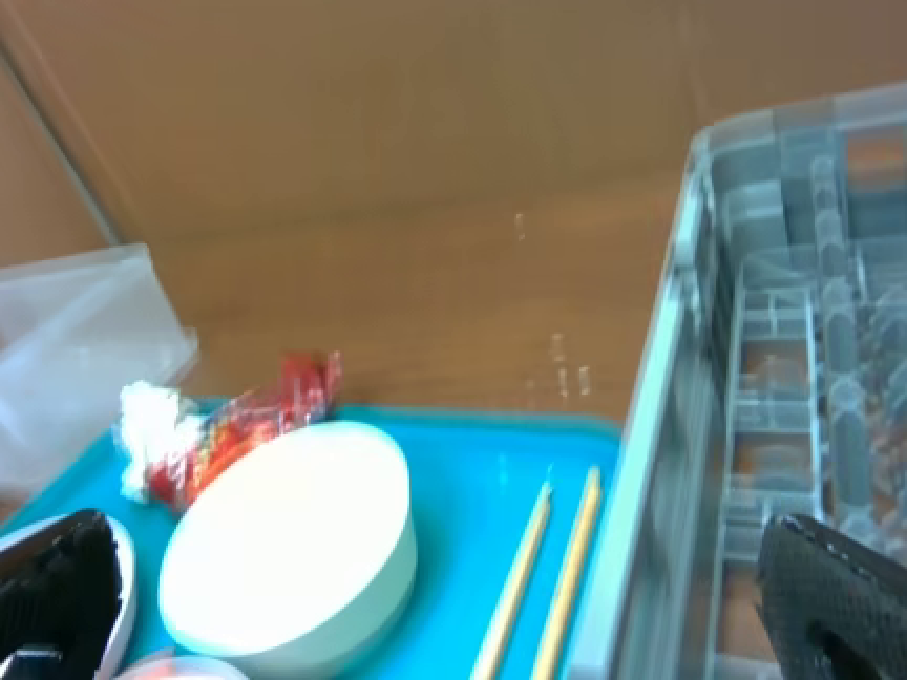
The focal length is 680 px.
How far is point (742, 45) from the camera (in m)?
0.526
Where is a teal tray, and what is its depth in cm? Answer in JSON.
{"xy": [483, 458], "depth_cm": 36.7}
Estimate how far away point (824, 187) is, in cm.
37.5
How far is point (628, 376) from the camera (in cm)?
38.8
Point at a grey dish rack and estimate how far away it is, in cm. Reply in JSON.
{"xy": [899, 187], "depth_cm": 36.1}
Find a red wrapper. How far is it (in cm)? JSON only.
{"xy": [269, 410], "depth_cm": 43.0}
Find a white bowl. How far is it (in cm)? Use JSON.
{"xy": [288, 567], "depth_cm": 32.3}
